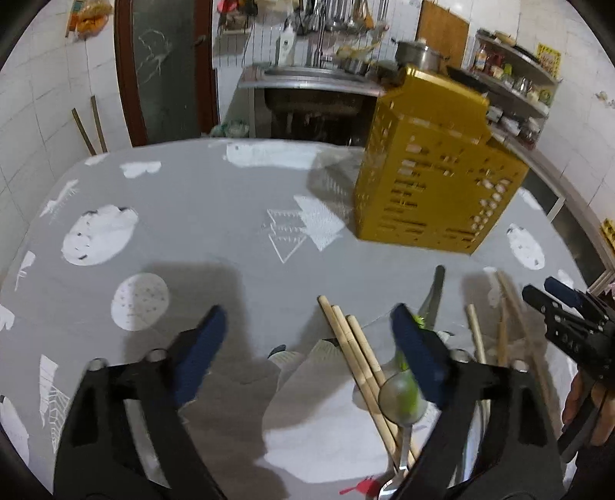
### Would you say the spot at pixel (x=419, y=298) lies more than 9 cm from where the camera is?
yes

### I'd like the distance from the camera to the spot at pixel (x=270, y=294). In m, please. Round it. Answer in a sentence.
From where the picture was taken, the spot at pixel (x=270, y=294) is about 0.18 m away.

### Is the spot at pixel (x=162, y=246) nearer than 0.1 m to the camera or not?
no

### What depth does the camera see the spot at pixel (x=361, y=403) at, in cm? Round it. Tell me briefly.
The spot at pixel (x=361, y=403) sits 13 cm from the camera.

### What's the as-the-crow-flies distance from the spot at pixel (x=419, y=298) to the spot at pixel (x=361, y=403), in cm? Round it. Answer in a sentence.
The direct distance between the spot at pixel (x=419, y=298) and the spot at pixel (x=361, y=403) works out to 11 cm.

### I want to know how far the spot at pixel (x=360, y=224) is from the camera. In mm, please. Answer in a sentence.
Looking through the camera, the spot at pixel (x=360, y=224) is about 225 mm away.

